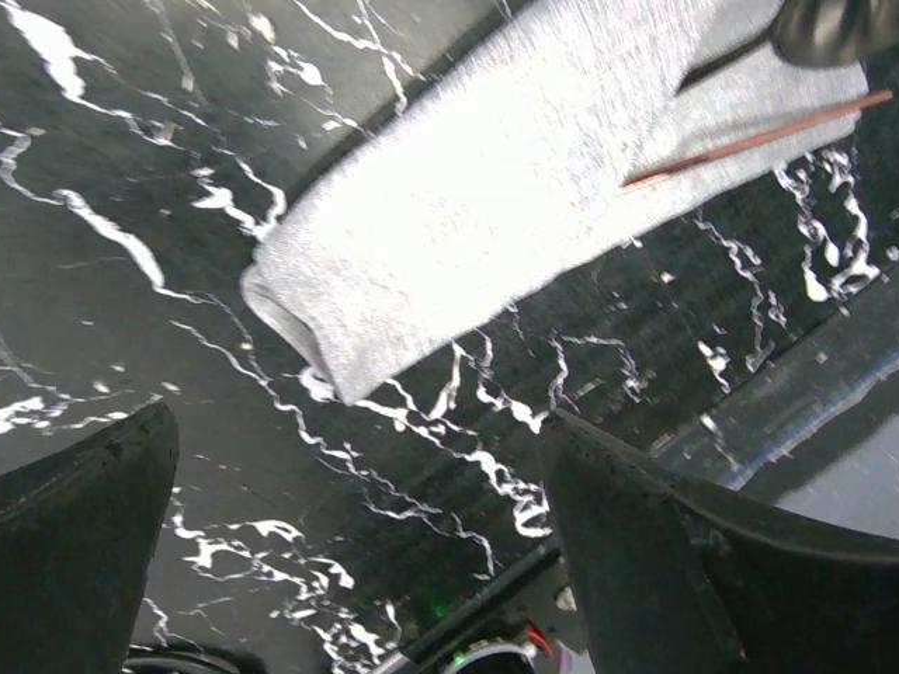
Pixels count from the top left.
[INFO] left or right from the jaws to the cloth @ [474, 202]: Right.
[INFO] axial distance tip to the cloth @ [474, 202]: 101 mm.
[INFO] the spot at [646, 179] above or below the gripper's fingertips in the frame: Above.
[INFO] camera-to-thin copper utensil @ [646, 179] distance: 243 mm.
